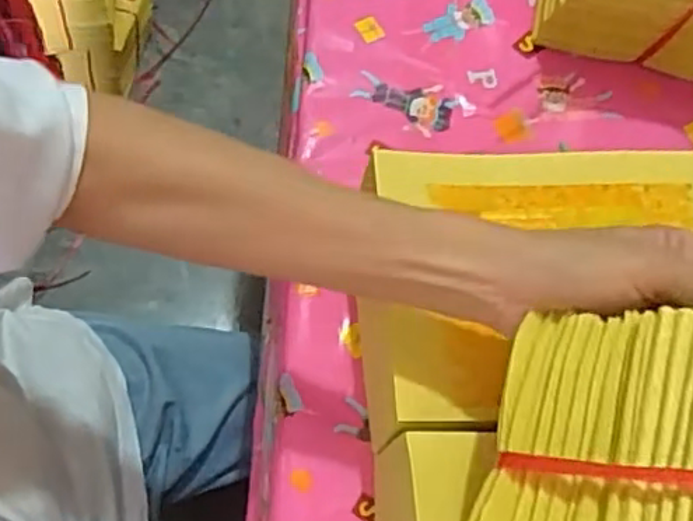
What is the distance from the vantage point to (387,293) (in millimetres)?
394

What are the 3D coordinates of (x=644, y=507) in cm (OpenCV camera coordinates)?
(10.1, 8.5, 29.2)

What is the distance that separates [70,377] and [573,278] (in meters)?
0.401

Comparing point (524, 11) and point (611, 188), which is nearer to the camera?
point (611, 188)

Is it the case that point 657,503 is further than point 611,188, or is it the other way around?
point 611,188

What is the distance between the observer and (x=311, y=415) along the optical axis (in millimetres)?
500

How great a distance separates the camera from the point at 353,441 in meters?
0.502

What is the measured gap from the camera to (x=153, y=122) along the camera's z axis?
1.190 feet

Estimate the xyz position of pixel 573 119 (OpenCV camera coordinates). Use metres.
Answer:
(0.165, -0.105, 0.616)

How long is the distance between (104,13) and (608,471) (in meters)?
1.117

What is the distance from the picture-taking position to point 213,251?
1.259ft

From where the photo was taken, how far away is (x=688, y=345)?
325 mm

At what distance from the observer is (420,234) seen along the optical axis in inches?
15.11

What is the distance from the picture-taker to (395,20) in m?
0.617

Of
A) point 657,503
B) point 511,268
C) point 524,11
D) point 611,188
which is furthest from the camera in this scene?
point 524,11

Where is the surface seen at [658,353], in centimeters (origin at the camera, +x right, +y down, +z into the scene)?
(12.0, 3.6, 33.2)

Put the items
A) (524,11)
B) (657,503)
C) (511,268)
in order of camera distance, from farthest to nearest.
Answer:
(524,11) → (511,268) → (657,503)

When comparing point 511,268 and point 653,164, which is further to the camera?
point 653,164

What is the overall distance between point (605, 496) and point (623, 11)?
0.391 meters

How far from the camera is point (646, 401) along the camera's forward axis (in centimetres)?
32.2

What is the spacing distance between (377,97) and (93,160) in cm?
28.4

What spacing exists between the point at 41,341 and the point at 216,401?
0.156 m

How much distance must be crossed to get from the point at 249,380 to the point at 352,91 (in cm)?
27.1
